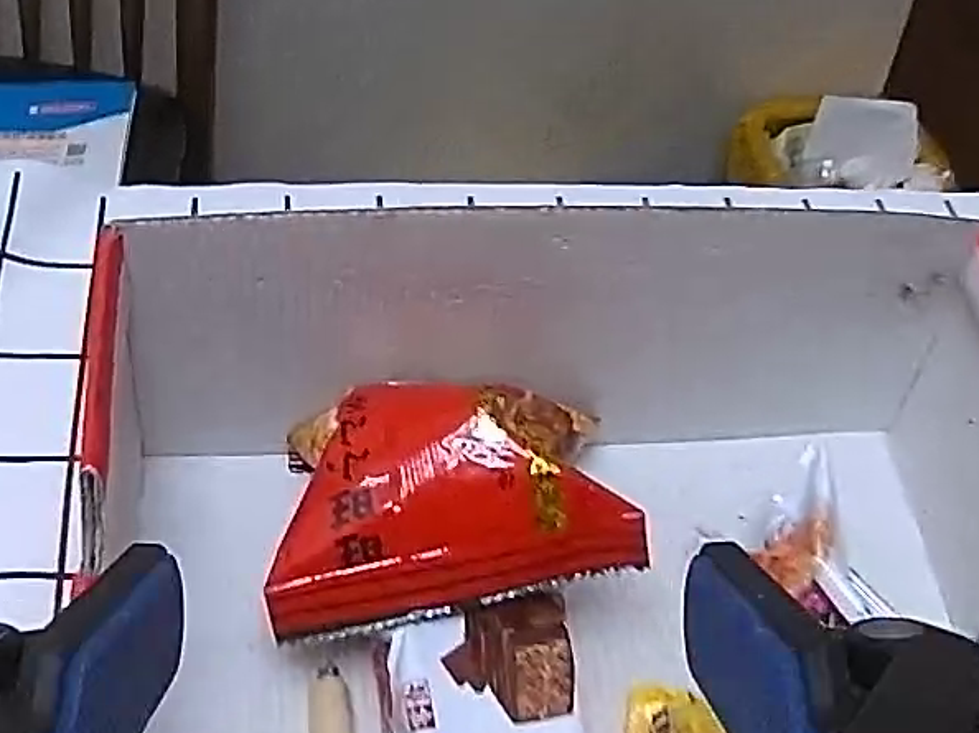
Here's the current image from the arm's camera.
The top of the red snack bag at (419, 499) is 7.1 centimeters above the table.
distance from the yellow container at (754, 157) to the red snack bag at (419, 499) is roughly 105.7 centimeters
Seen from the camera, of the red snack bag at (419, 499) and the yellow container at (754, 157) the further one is the yellow container.
